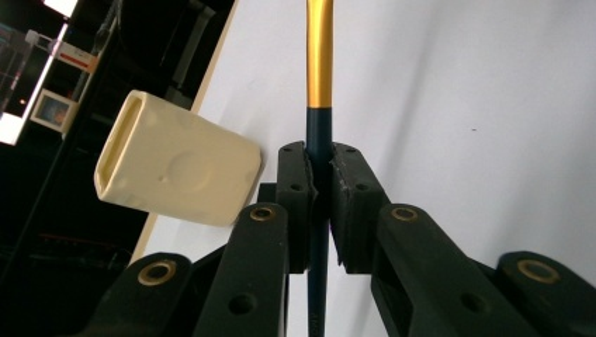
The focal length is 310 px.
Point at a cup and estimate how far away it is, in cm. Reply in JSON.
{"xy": [176, 169], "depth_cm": 22.2}
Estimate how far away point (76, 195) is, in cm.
147.4
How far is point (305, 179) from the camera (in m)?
0.084
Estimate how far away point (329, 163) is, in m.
0.095
